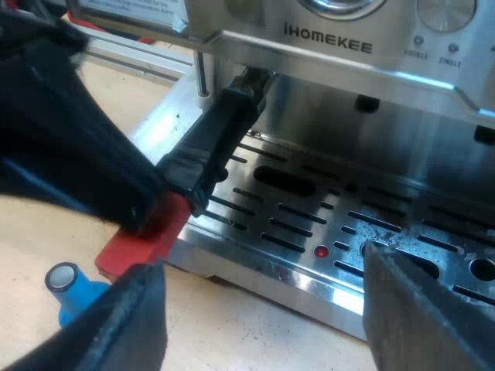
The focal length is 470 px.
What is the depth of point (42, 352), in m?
0.07
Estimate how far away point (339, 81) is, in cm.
21.2
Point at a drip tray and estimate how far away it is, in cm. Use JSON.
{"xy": [286, 226], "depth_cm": 37.5}
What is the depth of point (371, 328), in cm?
11.8
